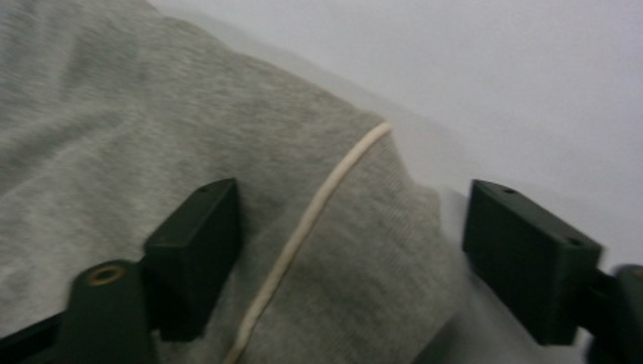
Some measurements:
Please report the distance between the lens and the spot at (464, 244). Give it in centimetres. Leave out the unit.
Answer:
8.6
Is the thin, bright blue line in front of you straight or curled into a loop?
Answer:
The thin line is cream rather than blue, and it runs fairly straight with a slight curve.
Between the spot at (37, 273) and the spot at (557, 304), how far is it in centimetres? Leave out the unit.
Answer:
12.7
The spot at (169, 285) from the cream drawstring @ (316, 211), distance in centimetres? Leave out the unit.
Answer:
3.7
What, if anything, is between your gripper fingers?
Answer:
Part of a grey cloth.
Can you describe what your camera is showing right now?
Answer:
I see a close-up of rumpled grey fabric with a cream, cord-like line running along it. My two dark gripper fingers are on either side of part of the fabric, and a plain whitish surface is behind it.
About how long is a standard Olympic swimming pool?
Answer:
An Olympic swimming pool is 50 metres long.
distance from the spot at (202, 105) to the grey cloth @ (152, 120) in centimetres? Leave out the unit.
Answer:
1.9
